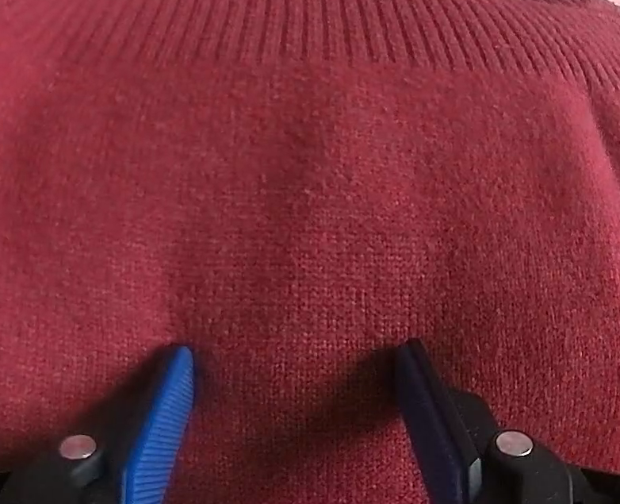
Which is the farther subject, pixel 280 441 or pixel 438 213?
pixel 438 213

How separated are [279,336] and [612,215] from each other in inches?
4.22

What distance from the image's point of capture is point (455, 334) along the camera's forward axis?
113 millimetres

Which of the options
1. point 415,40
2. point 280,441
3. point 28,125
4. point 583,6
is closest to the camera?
point 280,441

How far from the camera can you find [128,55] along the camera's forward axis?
0.459ft

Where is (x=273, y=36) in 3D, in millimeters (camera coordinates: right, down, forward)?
(-12, -71, 150)

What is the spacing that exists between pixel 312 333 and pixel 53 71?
0.115m

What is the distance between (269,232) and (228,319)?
2.4cm

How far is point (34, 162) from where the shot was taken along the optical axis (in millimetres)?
119

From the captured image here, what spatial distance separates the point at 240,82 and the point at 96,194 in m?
0.054

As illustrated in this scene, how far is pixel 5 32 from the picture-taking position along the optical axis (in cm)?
12.6

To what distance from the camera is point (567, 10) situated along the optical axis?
7.28 inches

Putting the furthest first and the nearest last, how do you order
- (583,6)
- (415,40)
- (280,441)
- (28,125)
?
1. (583,6)
2. (415,40)
3. (28,125)
4. (280,441)

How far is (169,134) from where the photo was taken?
0.128 m

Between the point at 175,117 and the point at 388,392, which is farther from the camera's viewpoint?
the point at 175,117

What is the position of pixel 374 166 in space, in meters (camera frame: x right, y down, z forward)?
(0.017, -0.023, 0.129)

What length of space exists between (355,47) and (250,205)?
6.9 cm

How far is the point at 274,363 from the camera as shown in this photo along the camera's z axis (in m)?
0.109

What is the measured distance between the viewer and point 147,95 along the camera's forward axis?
133 millimetres

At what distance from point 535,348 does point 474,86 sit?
8.5 cm

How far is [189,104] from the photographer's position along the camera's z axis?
0.133 meters

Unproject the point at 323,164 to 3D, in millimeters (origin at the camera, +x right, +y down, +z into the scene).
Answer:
(4, -23, 128)

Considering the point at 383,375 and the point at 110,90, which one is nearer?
the point at 383,375
